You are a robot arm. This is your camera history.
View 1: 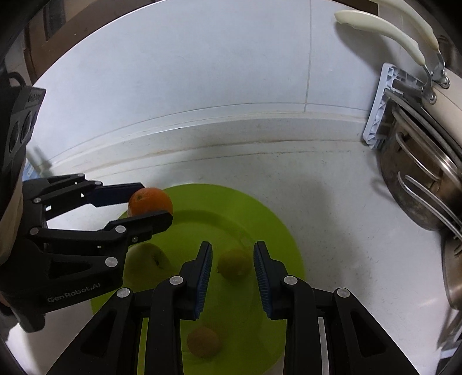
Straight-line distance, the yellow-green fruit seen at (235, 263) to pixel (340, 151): 25 centimetres.
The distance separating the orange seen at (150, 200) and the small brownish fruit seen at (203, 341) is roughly 12 centimetres.
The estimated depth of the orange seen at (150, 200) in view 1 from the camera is 14 centimetres.
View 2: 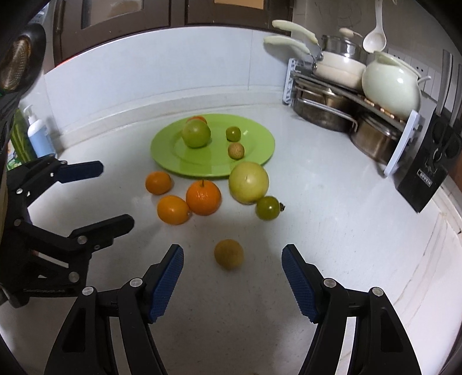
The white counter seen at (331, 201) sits 23 centimetres from the camera.
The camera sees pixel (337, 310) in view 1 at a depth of 5 centimetres.
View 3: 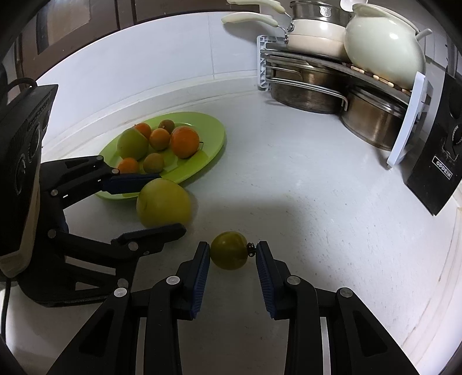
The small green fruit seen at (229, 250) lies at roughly 11 centimetres from the camera.
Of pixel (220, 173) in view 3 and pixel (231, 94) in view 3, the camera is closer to pixel (220, 173) in view 3.
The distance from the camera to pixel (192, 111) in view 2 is 46 centimetres.
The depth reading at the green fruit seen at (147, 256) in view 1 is 13 centimetres.
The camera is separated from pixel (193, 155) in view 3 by 23 centimetres.
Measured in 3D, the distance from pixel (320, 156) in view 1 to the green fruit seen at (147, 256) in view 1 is 26 centimetres.
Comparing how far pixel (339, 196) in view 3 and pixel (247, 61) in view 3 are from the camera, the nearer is pixel (339, 196) in view 3.
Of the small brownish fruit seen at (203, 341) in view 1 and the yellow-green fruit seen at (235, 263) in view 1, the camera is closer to the small brownish fruit.
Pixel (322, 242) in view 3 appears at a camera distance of 14 centimetres.
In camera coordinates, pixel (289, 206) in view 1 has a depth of 20 centimetres.
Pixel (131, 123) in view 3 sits 37 centimetres from the camera.
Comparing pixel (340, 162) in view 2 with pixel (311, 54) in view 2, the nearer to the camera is pixel (340, 162) in view 2.
